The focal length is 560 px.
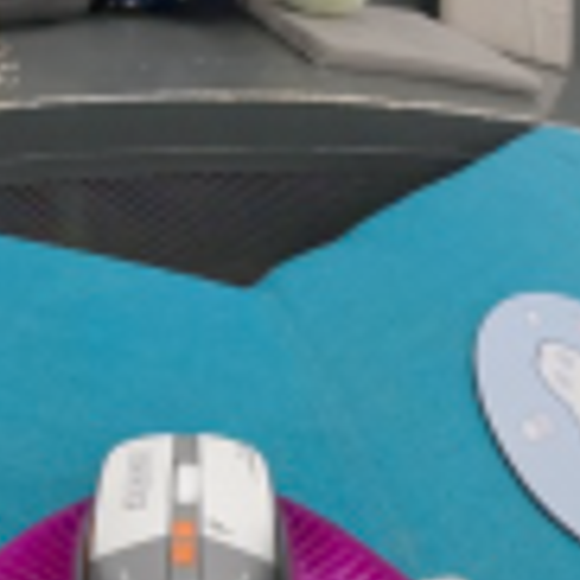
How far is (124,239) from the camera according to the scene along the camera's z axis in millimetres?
633

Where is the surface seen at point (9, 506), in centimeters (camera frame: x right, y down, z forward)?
(-10.2, 8.2, 17.8)

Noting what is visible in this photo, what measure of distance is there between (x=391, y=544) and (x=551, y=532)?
79mm

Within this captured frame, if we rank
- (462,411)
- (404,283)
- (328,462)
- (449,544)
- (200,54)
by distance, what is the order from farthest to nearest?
1. (200,54)
2. (404,283)
3. (462,411)
4. (328,462)
5. (449,544)

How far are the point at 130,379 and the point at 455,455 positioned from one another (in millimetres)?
152

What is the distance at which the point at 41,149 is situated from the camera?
0.534 meters

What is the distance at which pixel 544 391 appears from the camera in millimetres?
276

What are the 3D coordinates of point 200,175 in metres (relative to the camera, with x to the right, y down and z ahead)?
(-0.099, -0.132, 0.624)

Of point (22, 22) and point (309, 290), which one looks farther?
point (22, 22)

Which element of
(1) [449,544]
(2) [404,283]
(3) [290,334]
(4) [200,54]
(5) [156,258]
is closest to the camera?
(1) [449,544]

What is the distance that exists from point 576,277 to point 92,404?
0.358 meters

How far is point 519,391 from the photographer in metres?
0.272

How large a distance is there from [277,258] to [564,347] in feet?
1.506

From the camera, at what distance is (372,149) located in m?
0.687

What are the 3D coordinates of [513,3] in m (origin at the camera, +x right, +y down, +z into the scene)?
(0.585, -0.699, 1.171)

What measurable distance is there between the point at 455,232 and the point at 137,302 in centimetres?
24.7

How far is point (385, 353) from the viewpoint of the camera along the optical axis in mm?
287

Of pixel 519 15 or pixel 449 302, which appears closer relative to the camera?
pixel 449 302

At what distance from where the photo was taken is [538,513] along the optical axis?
0.713 ft

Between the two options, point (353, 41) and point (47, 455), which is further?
point (353, 41)

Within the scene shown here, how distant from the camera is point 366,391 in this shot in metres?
0.262

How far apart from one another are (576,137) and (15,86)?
2.544ft

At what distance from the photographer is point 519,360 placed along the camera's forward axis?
29.1 cm
